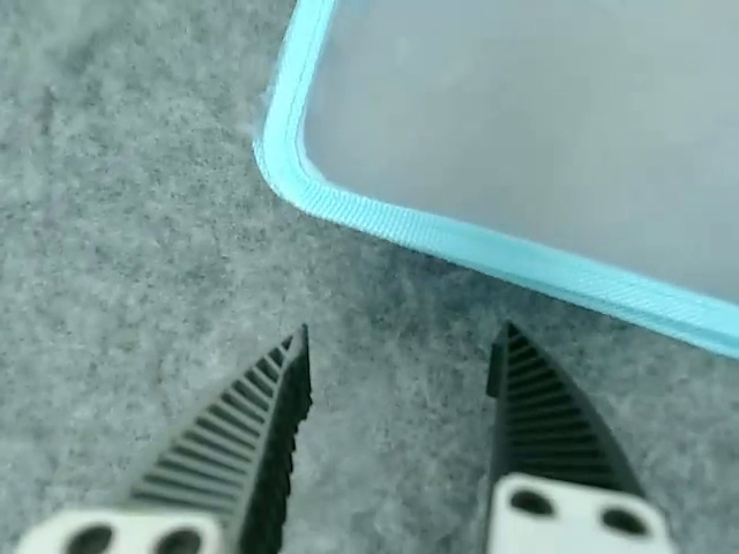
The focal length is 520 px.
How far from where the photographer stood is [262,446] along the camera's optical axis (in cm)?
9.1

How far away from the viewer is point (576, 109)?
0.170 m

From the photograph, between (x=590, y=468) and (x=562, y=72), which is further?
(x=562, y=72)

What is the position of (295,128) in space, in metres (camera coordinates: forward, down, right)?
(0.153, -0.044, -0.021)

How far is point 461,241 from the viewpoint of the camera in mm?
145

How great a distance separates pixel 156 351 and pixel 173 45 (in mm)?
92

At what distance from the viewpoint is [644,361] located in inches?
6.40

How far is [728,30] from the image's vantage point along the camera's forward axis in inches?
6.72

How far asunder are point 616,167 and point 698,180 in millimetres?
27

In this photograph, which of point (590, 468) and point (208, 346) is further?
point (208, 346)

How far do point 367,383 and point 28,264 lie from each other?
0.344 feet

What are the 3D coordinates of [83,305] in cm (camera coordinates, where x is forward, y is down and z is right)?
(15.2, 0.7, -8.3)

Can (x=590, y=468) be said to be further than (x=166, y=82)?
No

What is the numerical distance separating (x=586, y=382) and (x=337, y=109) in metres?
0.115

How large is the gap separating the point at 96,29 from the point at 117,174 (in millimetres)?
45

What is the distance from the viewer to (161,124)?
0.515 feet

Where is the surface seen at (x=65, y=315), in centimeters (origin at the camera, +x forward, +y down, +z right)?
(15.2, 1.0, -8.8)

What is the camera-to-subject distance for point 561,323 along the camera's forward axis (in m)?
0.162

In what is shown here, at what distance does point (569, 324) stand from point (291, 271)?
8.7 centimetres

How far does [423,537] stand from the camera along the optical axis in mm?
156

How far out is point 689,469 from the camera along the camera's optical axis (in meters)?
0.162
